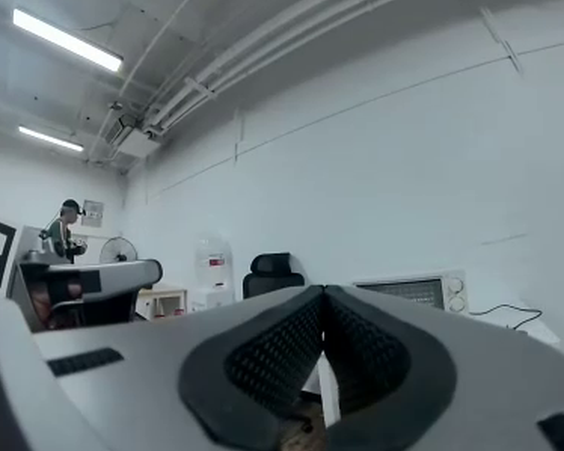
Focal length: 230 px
The camera is separated from pixel x=255, y=254 by 199.8 cm.
In the depth comparison of pixel x=471, y=134 and pixel x=514, y=288, the closer one is pixel x=514, y=288.
The z-distance from the camera to the oven seen at x=427, y=290 is 68.6 cm.
Going straight from the oven seen at x=427, y=290 to pixel x=471, y=134 covers 95.7 cm.
Relative to the camera, pixel x=496, y=18 sits at a depth of 70.3 cm.
The depth gap between pixel x=239, y=131 and the farther pixel x=171, y=92 is 35.6 cm.
The straight-line distance between pixel x=496, y=18 and pixel x=514, y=288 is 179.1 cm.
In this image, the depth of pixel x=432, y=284 is roughly 67.1 cm.
